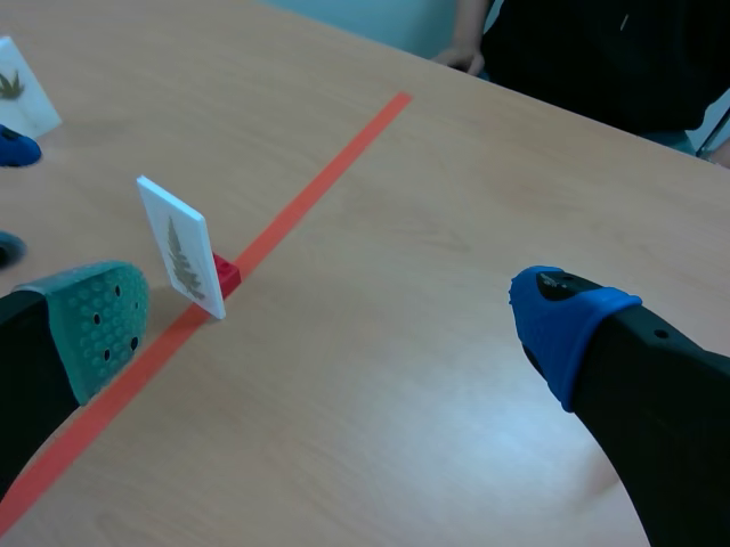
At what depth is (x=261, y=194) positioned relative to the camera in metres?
0.460

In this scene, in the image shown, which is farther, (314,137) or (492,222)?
(314,137)

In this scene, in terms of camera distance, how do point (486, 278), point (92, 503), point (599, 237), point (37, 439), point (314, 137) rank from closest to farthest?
point (37, 439)
point (92, 503)
point (486, 278)
point (599, 237)
point (314, 137)

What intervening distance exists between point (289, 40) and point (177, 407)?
55.0 centimetres

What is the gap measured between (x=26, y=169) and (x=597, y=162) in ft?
2.072

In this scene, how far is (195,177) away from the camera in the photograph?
0.467 meters

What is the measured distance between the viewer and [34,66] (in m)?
0.564

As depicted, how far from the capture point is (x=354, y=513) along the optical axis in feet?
0.959

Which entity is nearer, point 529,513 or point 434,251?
point 529,513

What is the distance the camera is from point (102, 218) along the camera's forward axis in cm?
42.4

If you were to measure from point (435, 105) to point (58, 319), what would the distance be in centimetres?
56.1

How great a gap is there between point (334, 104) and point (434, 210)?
212 mm

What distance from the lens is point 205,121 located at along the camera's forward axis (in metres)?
0.524

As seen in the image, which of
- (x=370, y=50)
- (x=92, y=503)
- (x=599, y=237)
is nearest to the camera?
(x=92, y=503)

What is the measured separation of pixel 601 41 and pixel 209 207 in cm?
59.2

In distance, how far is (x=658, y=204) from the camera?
1.629 feet

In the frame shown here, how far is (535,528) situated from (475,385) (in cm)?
10.3

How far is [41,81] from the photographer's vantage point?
54.6 cm

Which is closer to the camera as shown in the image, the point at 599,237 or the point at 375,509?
the point at 375,509

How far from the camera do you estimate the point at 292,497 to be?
0.295 m

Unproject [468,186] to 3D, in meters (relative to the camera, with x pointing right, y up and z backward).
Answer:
(0.106, 0.094, -0.490)

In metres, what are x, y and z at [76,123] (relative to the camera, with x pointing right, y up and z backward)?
(-0.337, 0.169, -0.503)

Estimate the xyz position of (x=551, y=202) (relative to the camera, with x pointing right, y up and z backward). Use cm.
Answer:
(19.5, 7.6, -48.5)
